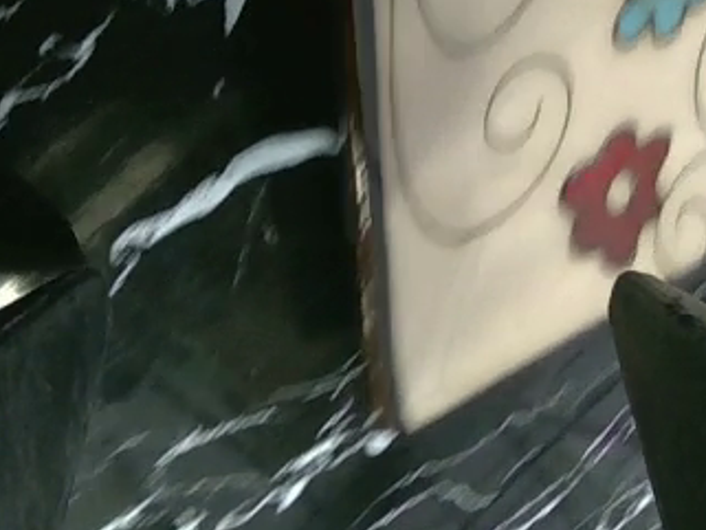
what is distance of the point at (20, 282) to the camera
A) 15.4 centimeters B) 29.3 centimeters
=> A
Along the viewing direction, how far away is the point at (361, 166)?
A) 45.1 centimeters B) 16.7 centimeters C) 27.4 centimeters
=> B
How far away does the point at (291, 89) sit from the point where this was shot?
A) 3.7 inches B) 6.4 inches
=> B
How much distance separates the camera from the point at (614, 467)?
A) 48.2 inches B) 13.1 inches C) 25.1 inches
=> B
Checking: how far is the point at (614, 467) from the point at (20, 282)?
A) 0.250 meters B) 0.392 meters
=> A
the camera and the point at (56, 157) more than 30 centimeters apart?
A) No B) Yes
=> A
